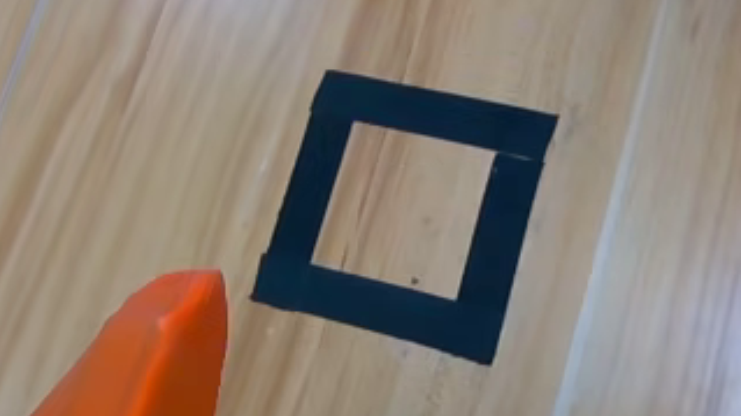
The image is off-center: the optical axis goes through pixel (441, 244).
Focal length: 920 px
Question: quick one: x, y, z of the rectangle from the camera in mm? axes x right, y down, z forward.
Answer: (-1, -54, 374)

